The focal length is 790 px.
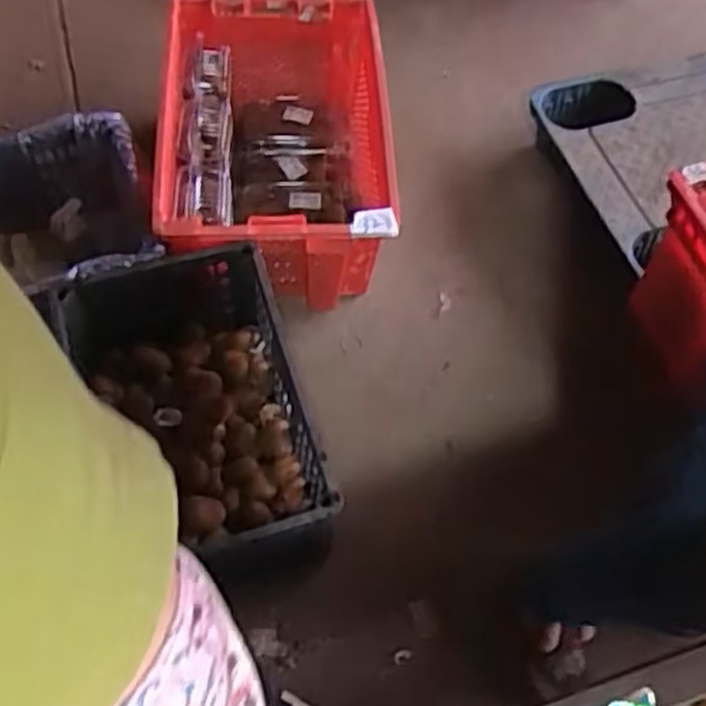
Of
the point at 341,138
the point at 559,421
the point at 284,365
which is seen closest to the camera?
the point at 284,365

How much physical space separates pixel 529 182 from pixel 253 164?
627 mm

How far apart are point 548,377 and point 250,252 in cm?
61.4

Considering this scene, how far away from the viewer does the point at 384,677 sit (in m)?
1.30

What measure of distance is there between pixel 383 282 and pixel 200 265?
447mm

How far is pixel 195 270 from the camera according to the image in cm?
138.0

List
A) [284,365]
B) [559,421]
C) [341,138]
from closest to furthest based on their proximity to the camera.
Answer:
[284,365], [559,421], [341,138]

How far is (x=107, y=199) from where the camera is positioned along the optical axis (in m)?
1.48

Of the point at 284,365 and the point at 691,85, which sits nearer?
the point at 284,365

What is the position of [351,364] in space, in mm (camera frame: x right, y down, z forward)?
(-4, 22, 1589)

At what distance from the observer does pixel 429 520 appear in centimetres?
140.5

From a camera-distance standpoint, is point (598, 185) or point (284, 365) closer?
point (284, 365)

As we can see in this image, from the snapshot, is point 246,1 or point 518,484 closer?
point 518,484

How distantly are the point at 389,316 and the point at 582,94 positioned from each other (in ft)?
2.36

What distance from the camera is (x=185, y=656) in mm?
237

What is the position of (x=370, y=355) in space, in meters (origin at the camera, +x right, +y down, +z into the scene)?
(0.036, 0.004, 1.603)

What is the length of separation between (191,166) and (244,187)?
12.2 centimetres

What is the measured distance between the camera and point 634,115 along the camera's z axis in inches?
68.00

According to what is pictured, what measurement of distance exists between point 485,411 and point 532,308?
0.821 feet

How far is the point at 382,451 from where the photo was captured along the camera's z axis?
1508 mm

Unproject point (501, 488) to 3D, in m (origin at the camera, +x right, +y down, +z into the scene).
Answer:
(0.258, 0.233, 1.397)

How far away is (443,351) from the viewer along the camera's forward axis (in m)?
1.59

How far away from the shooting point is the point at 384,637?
1332 mm
